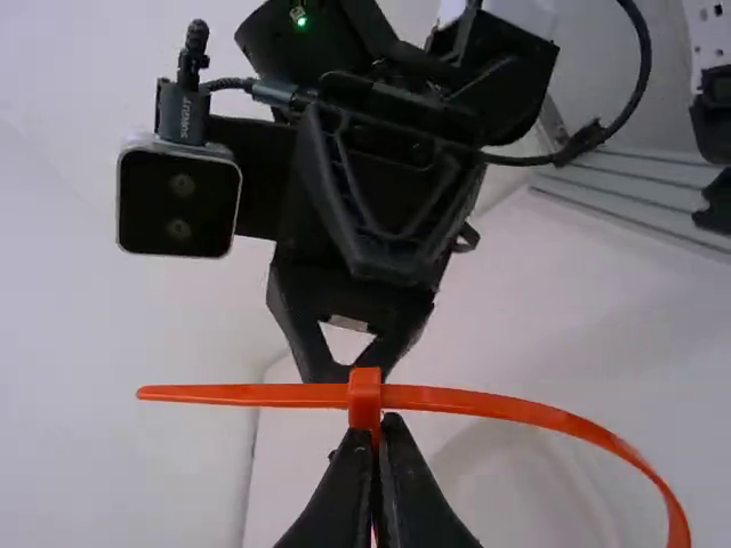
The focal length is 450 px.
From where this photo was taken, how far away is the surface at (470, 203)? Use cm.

15

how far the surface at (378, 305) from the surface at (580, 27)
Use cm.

86

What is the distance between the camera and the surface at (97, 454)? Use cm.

50

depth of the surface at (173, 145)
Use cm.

16

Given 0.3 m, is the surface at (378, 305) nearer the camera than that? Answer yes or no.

yes

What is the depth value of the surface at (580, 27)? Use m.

0.80

